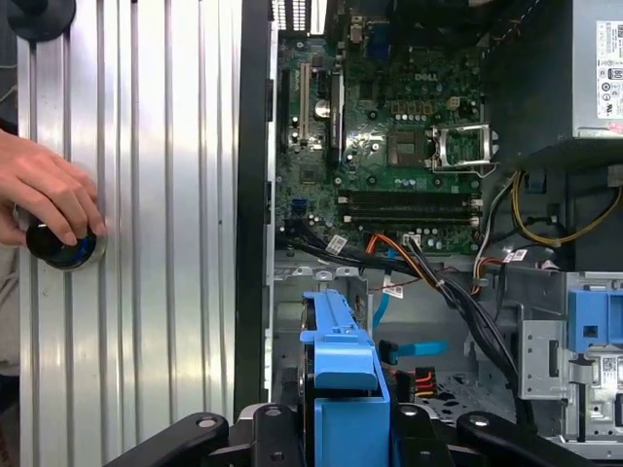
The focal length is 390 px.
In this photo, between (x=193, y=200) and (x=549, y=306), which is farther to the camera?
(x=193, y=200)

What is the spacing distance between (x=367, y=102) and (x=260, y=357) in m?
0.307

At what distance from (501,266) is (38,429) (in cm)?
54.4

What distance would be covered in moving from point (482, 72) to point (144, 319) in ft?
1.593

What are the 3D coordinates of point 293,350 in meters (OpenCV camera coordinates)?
(-0.018, 0.131, 0.447)

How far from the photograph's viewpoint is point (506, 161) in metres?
0.398

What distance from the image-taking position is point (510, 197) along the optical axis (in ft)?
1.456

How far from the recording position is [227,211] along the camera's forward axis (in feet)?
1.492

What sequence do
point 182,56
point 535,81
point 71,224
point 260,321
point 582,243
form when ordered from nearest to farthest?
point 260,321, point 535,81, point 71,224, point 582,243, point 182,56

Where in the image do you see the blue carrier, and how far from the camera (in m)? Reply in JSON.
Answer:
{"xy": [343, 379], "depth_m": 0.108}

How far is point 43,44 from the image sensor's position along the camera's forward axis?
1.482 feet

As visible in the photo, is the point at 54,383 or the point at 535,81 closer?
the point at 535,81

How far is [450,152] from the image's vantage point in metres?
0.439

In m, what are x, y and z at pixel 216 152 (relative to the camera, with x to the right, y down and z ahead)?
(-0.109, -0.101, 0.454)

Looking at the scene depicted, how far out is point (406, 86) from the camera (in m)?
0.440

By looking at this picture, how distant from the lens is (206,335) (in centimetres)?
45.3

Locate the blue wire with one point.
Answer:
(414, 347)

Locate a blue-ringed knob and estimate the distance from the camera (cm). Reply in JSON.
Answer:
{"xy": [64, 246], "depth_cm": 40.0}

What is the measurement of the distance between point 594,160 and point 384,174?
0.207 metres

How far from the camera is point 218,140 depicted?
1.494 ft
